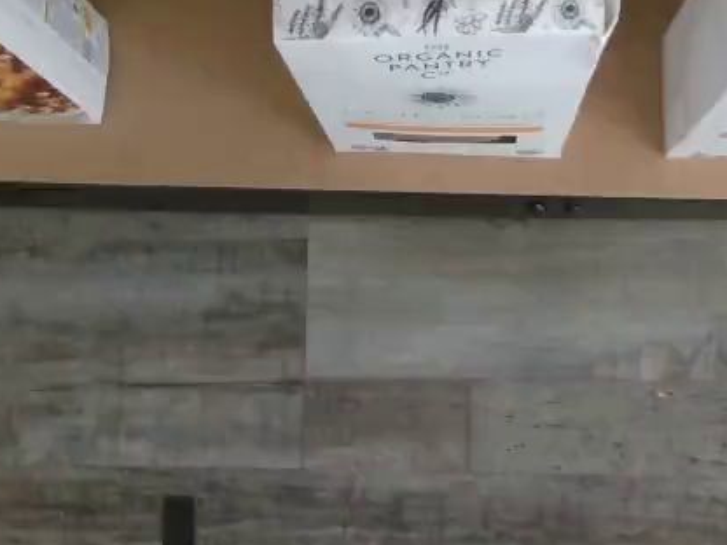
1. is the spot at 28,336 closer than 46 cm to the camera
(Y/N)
N.
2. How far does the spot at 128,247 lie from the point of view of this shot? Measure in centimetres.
64.0 cm.
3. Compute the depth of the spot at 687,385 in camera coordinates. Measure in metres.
0.595 m.
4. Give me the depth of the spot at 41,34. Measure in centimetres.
48.3 cm.
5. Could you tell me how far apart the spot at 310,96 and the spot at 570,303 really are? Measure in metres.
0.231 m.
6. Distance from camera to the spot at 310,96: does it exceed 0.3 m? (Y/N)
Y.
